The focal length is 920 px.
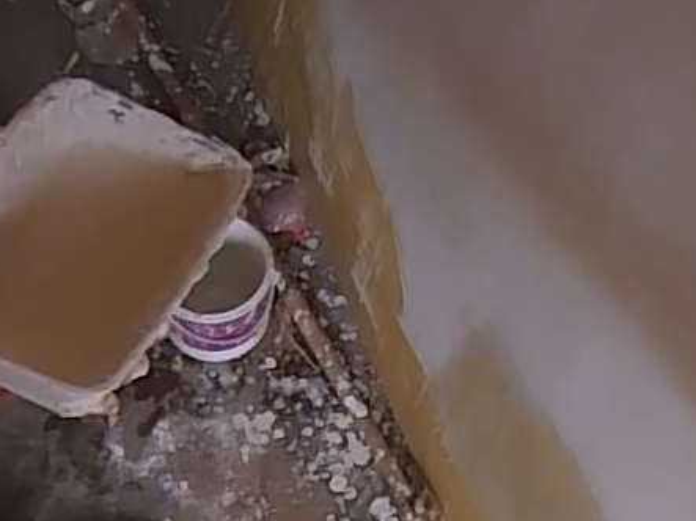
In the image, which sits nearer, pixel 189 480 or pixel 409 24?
pixel 409 24

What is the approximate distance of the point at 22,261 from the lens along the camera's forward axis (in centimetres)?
49.2

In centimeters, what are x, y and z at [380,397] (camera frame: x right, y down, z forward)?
(5.2, 21.6, 144.6)

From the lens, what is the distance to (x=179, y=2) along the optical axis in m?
1.780

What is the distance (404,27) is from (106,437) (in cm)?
74.8

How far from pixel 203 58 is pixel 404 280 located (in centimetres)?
70.9

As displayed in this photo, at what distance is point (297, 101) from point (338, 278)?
310 millimetres

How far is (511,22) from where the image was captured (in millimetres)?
1111

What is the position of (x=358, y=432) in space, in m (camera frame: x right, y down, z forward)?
(0.017, 0.265, 1.415)

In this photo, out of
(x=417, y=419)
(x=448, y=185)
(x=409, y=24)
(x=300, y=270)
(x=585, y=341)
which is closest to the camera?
(x=585, y=341)

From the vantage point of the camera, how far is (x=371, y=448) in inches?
55.35

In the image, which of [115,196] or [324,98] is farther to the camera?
[324,98]

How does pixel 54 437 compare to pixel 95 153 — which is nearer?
pixel 95 153

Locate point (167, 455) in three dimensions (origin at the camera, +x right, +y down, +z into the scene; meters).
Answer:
(-0.275, 0.297, 1.385)

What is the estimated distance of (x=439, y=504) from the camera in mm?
1316

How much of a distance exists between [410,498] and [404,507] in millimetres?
17

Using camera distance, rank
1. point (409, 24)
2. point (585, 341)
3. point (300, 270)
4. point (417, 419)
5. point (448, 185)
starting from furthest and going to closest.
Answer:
point (300, 270) → point (417, 419) → point (409, 24) → point (448, 185) → point (585, 341)

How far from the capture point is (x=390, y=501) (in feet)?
4.527

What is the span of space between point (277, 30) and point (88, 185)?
37.34 inches

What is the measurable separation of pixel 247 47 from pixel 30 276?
3.852 feet

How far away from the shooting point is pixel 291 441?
1.411 m

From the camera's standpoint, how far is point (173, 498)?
1357mm

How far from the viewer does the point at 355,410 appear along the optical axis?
1.422 metres
